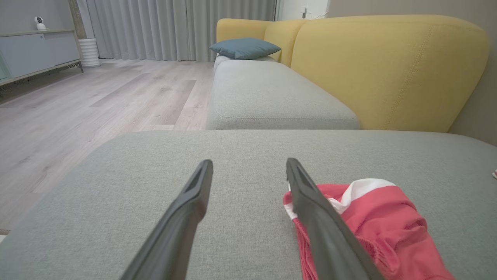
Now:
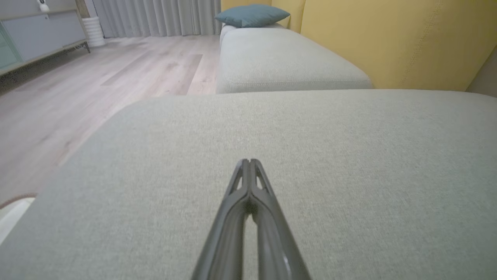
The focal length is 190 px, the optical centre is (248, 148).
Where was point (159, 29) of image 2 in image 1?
[155, 54]
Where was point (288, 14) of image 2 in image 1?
[279, 49]
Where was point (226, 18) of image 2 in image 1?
[221, 49]
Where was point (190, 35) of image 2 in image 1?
[185, 60]
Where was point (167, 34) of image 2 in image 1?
[163, 58]
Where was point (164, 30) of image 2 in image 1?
[159, 55]
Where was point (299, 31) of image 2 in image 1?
[289, 65]
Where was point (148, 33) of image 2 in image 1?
[144, 56]
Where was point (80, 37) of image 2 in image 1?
[75, 57]
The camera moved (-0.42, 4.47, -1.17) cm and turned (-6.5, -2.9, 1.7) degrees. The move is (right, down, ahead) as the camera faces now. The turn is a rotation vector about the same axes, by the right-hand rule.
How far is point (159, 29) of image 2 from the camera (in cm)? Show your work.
Same point in image 1: (155, 54)
Lens distortion: small
Corrected for the turn = (155, 54) rotated by (6.5, 2.9, -1.7) degrees = (158, 31)
Disparity in y = 31 - 29 = 2 px, too small to triangulate
Estimated depth ~ 318.8 cm
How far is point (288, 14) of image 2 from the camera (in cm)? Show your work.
Same point in image 1: (279, 49)
Lens distortion: small
Corrected for the turn = (279, 49) rotated by (6.5, 2.9, -1.7) degrees = (288, 17)
Disparity in y = 17 - 14 = 3 px, too small to triangulate
Estimated depth ~ 157.8 cm
